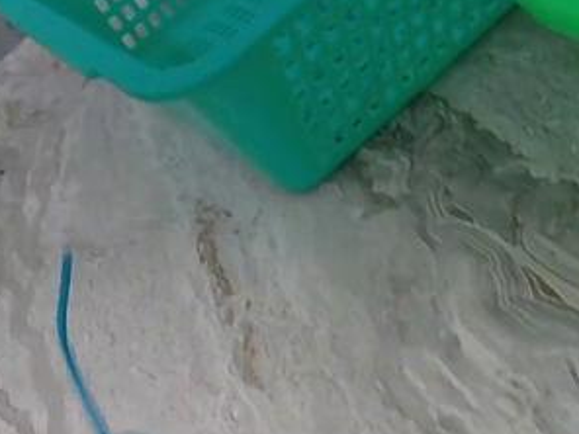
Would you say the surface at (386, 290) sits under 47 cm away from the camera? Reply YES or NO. YES.
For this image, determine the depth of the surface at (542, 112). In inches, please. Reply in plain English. The surface at (542, 112) sits 13.2 in from the camera.
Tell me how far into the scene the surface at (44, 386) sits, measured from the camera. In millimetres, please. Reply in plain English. Relative to the camera, the surface at (44, 386) sits at a depth of 349 mm.
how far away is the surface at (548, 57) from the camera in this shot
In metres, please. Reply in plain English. The surface at (548, 57) sits 0.355 m from the camera.
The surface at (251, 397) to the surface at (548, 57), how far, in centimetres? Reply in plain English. From the surface at (251, 397) to the surface at (548, 57) it is 20.0 cm.
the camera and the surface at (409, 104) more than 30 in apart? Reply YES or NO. NO.
